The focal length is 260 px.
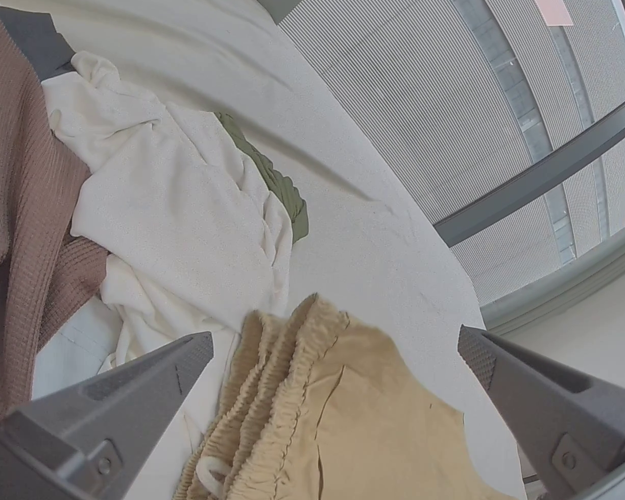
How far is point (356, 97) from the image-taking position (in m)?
1.074

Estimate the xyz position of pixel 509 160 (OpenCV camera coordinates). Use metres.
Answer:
(1.051, -0.441, 1.129)

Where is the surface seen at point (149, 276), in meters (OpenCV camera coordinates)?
(-0.087, 0.017, 0.130)

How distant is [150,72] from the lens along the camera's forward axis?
21.6 cm

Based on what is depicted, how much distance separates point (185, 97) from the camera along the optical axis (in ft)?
0.816

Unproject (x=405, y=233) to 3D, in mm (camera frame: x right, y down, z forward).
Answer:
(262, -42, 721)

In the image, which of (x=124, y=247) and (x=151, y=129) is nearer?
(x=124, y=247)

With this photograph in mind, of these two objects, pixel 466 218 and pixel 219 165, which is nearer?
pixel 219 165

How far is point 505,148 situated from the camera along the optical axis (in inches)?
43.16

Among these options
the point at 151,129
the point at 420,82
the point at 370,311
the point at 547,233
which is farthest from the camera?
the point at 547,233

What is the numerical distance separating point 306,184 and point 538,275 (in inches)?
73.78

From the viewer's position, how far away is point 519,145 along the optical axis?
1.070m

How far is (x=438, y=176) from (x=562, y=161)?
690mm

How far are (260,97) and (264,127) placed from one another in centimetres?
8.2

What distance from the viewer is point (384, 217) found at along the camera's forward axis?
0.631 m

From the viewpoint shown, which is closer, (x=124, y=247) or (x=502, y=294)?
(x=124, y=247)

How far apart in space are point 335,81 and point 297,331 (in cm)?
119.1

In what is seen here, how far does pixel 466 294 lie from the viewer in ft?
3.689

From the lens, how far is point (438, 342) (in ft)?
1.779

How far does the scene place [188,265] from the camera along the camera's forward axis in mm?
150

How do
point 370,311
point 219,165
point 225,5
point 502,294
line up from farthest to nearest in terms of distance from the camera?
point 502,294 > point 225,5 > point 370,311 > point 219,165

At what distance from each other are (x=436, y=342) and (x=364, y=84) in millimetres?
1068

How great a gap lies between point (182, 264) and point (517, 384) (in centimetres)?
16.1
